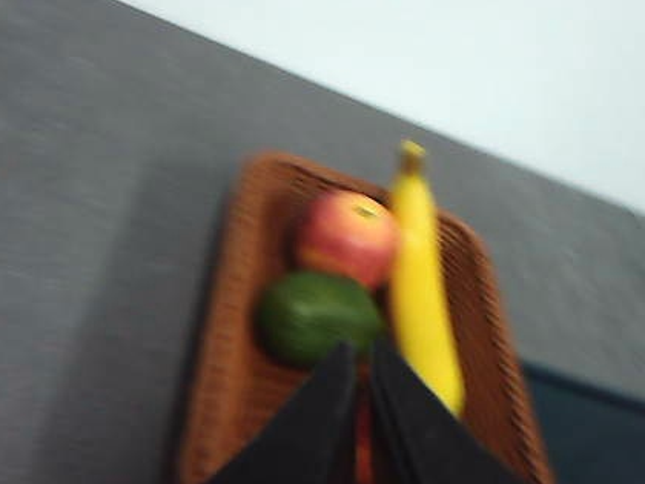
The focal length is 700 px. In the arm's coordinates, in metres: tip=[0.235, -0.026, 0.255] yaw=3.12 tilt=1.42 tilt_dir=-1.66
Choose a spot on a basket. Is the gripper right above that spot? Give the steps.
Basket: pixel (221, 361)
Going straight down, the gripper lands: below the picture
Gap right in the picture ≈ 0.000 m
Gap up in the picture ≈ 0.160 m
Picture right, in the arm's axes = (cos(yaw), sin(yaw)) = (cos(3.12), sin(3.12)) = (-1.000, 0.022)
Picture up, in the arm's axes = (-sin(yaw), cos(yaw)) = (-0.022, -1.000)
Move = gap right × picture right + gap up × picture up = 0.000 × (-1.000, 0.022) + 0.160 × (-0.022, -1.000) = (-0.004, -0.160) m
Goal = tip + move = (0.235, -0.026) + (-0.004, -0.160) = (0.231, -0.186) m
Distance to move = √((-0.004)² + (-0.160)²) = 0.160 m
Lined up (within 0.02 m)? 0.160 ≥ 0.02, so no
